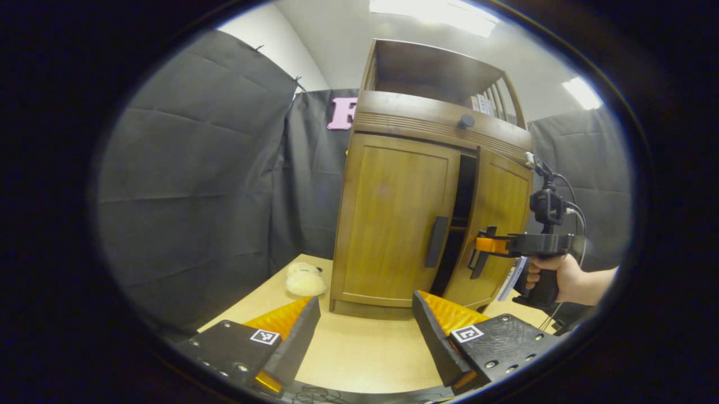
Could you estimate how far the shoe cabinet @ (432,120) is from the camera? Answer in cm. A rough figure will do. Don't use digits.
Forty-eight centimetres.
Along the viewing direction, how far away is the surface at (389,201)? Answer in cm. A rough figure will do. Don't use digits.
Fifty-two centimetres.
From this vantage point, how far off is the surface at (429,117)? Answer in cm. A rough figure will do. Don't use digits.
Forty-eight centimetres.
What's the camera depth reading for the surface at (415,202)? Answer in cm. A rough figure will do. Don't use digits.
Fifty-one centimetres.
